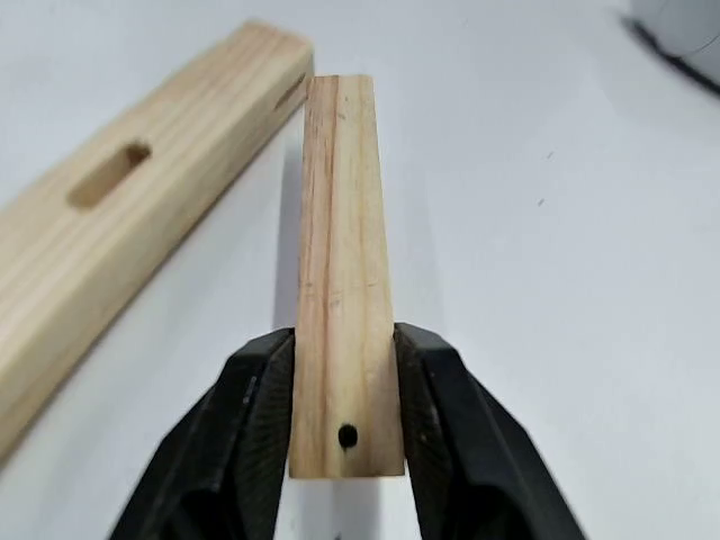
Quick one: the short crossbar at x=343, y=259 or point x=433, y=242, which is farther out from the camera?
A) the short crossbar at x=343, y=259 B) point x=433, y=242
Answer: B)
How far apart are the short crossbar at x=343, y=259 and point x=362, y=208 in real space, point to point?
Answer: 2.2 cm
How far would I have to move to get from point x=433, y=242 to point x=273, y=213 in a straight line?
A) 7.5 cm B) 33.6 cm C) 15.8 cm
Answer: A)
